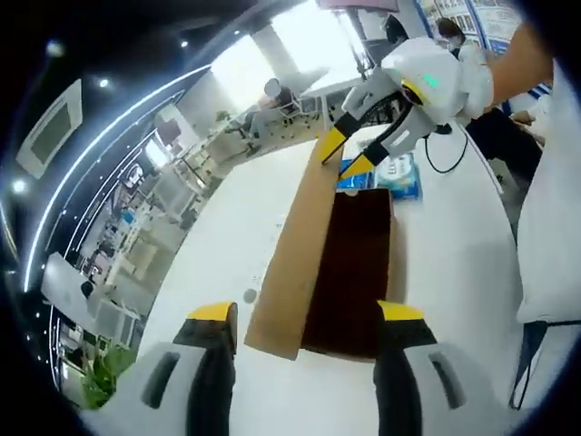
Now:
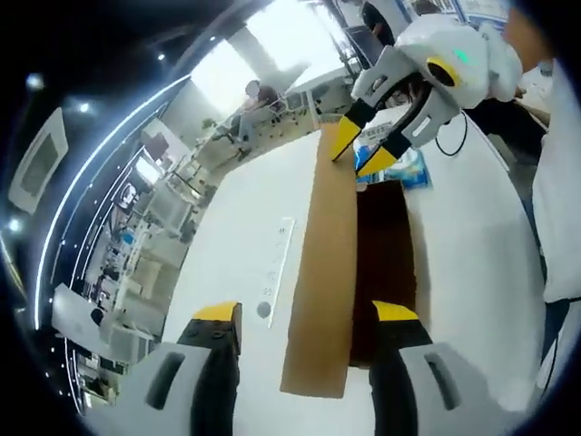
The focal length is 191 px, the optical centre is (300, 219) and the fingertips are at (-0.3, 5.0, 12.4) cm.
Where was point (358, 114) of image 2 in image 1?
[344, 125]
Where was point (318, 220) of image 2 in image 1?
[296, 221]
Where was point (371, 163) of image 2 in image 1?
[353, 167]
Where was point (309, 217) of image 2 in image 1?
[288, 218]
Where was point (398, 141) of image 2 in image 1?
[377, 150]
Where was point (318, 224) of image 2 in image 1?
[295, 225]
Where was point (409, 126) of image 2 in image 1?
[389, 138]
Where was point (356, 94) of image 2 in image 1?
[345, 107]
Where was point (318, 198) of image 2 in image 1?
[300, 199]
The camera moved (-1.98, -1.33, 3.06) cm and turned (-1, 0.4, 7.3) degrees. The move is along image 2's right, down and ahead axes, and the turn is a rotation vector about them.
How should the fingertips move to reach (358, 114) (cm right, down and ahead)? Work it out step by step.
In image 1: (344, 125)
Lens distortion: too large to triangulate
Estimated depth: about 14.2 cm
Right of the camera: about 5.0 cm
Down from the camera: about -9.1 cm
From the fingertips = (right, down, depth) - fingertips = (5.0, -9.1, 14.2) - (-0.3, 5.0, 12.4) = (5.3, -14.1, 1.8) cm
Between the fingers? no
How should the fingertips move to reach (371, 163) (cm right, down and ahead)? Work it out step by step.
In image 1: (353, 167)
Lens distortion: too large to triangulate
Estimated depth: about 16.5 cm
Right of the camera: about 6.7 cm
Down from the camera: about -5.3 cm
From the fingertips = (right, down, depth) - fingertips = (6.7, -5.3, 16.5) - (-0.3, 5.0, 12.4) = (7.0, -10.3, 4.1) cm
Between the fingers? no
